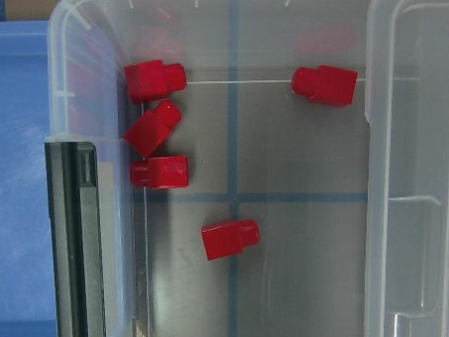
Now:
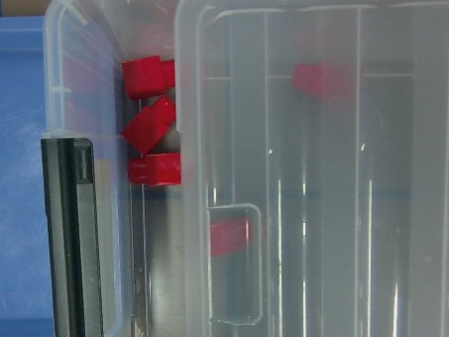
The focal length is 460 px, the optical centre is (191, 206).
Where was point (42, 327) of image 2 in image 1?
[44, 329]
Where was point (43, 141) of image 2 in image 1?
[46, 144]
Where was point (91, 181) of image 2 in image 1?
[94, 184]
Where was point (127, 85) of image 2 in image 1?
[129, 89]
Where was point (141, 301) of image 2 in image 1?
[142, 304]
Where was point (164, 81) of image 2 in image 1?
[166, 85]
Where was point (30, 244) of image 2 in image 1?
[32, 246]
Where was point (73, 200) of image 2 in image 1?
[77, 203]
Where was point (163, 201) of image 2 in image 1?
[164, 204]
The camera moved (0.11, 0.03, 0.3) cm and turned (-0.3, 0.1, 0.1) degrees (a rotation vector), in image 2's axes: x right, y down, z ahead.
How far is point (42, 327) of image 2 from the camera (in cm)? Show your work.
Same point in image 1: (44, 329)
Lens distortion: small
With the camera's turn undone = (44, 329) rotated by (0.3, -0.1, -0.1) degrees = (44, 327)
Disparity in x = 44 - 42 = 2 px, too small to triangulate
Depth ~ 48.9 cm
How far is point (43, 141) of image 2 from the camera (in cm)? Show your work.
Same point in image 1: (46, 144)
Lens distortion: small
With the camera's turn undone = (46, 144) rotated by (0.3, -0.1, -0.1) degrees = (45, 142)
Disparity in x = 45 - 43 = 2 px, too small to triangulate
Depth ~ 30.4 cm
